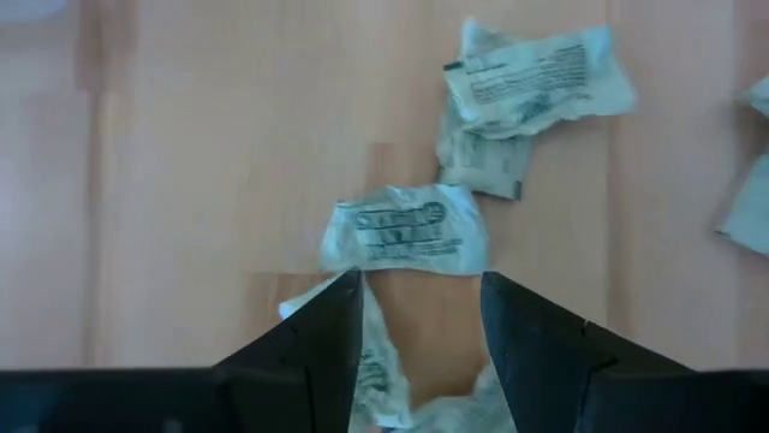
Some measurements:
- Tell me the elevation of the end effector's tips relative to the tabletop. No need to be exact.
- 26 mm
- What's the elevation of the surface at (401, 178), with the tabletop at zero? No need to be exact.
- 0 mm
